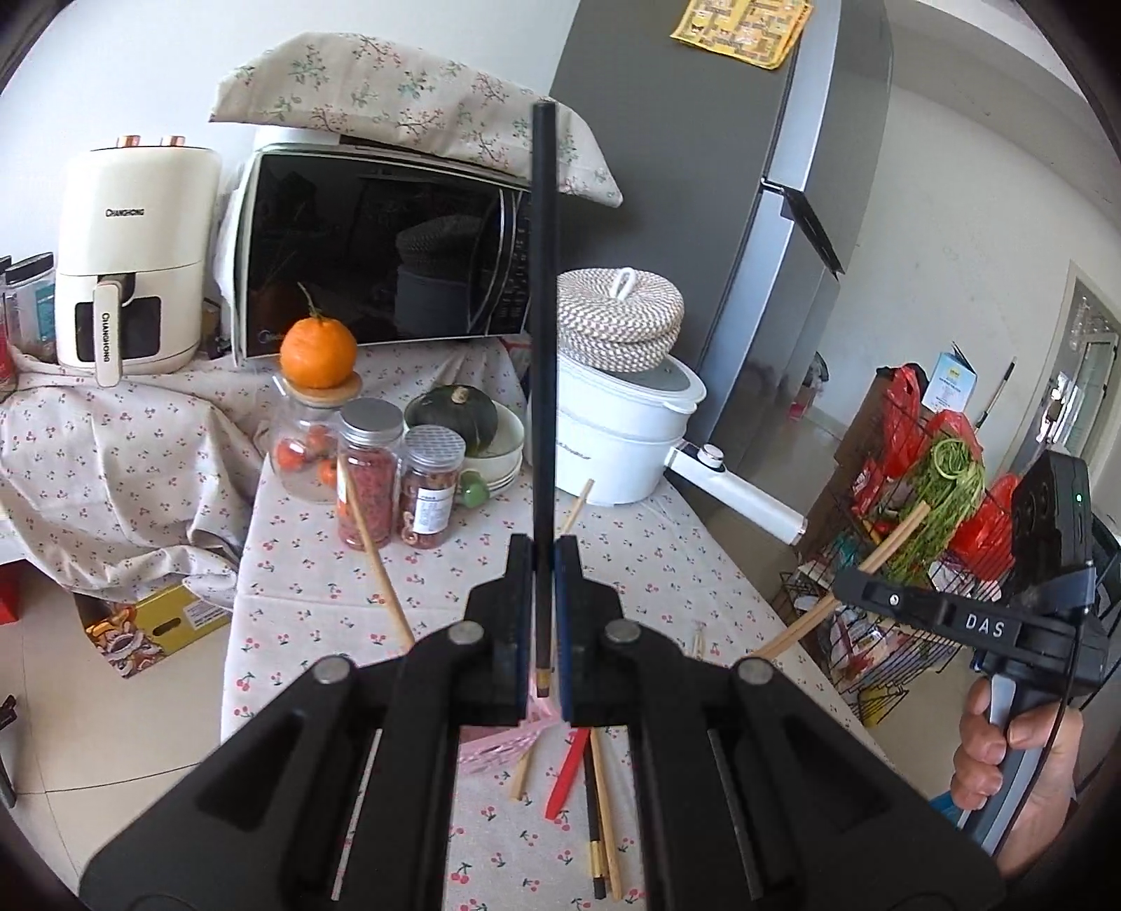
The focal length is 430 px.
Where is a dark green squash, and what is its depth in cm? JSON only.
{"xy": [464, 409], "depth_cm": 49.1}
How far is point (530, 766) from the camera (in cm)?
26.2
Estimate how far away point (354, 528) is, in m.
0.384
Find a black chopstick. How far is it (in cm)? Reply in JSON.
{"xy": [589, 764], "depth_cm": 26.9}
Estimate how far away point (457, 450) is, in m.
0.395
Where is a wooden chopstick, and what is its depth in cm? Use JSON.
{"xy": [889, 545], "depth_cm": 17.0}
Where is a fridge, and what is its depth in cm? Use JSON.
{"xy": [745, 172], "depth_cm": 53.8}
